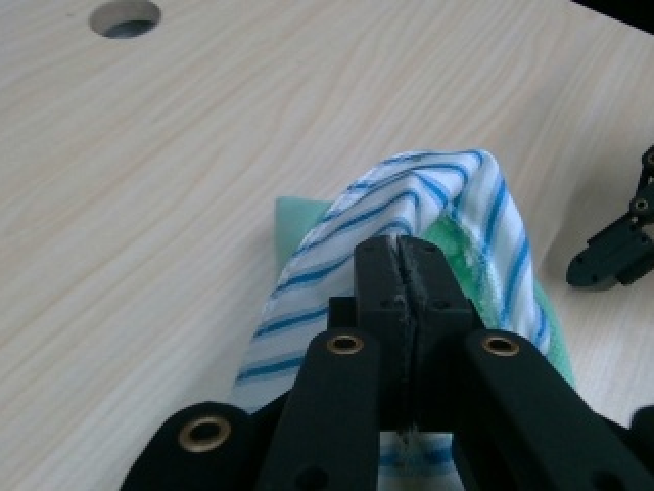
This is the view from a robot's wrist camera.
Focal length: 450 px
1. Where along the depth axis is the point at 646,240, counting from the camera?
19.1 cm
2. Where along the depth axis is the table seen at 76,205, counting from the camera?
24.5 cm
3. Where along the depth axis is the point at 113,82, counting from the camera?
29.4 cm
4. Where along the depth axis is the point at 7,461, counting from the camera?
18.3 cm
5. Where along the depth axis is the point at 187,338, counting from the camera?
20.9 cm
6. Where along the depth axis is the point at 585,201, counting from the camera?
25.4 cm
